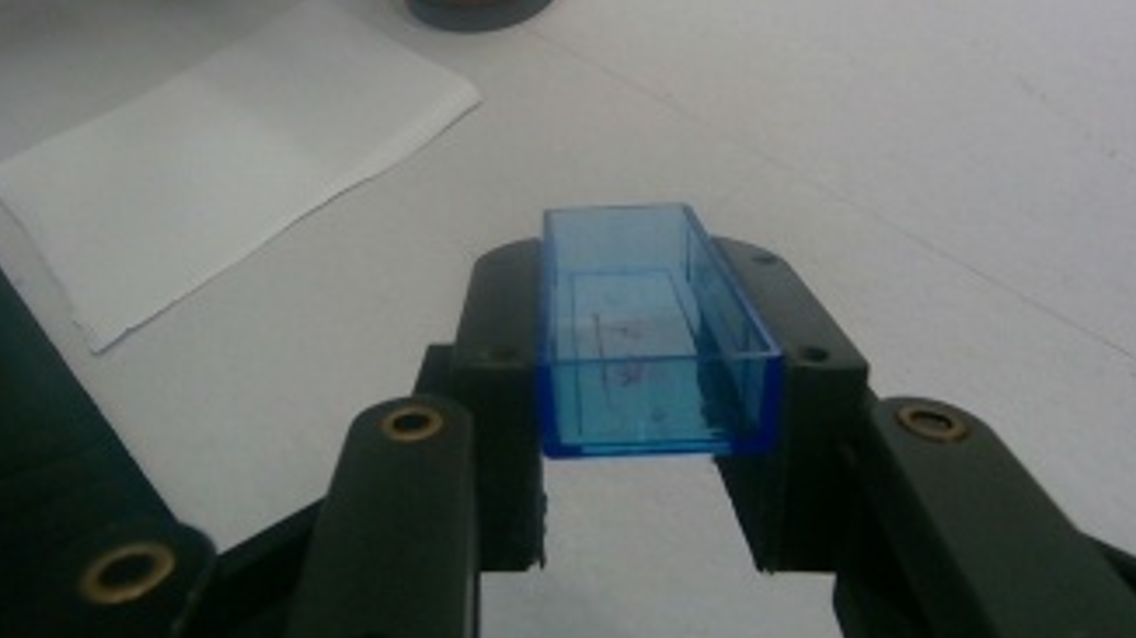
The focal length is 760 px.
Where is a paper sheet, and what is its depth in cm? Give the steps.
Pixel: (158, 190)
Edge pixels: (47, 260), (388, 42)
Size in pixels = sqrt((388 - 47)^2 + (260 - 42)^2) = 405 px
Actual size: about 14.5 cm
Distance = focal length * actual size / size in pixels = 760 * 14.5 / 405 = 27.2 cm
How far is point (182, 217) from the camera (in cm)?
25.8
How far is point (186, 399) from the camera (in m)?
0.217
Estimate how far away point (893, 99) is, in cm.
26.2
